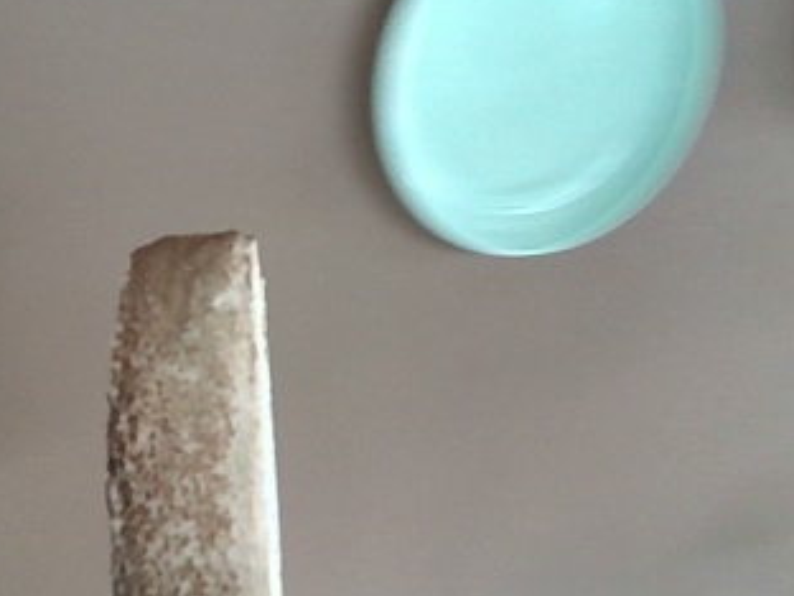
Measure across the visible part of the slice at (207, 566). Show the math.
Real span ≈ 2.1 cm
Edges: (113, 572), (279, 563)
Span in the image = √((279 - 113)² + (572 - 563)²) = 166 px
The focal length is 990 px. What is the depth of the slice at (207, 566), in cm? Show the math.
Distance from the camera = focal length × real span / span in the image = 990 × 2.1 / 166 = 12.5 cm
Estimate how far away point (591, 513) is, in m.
0.695
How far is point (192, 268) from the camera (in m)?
0.138
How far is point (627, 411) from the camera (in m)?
0.668
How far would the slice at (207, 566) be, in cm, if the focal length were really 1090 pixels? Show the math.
Distance from the camera = focal length × real span / span in the image = 1090 × 2.1 / 166 = 13.8 cm
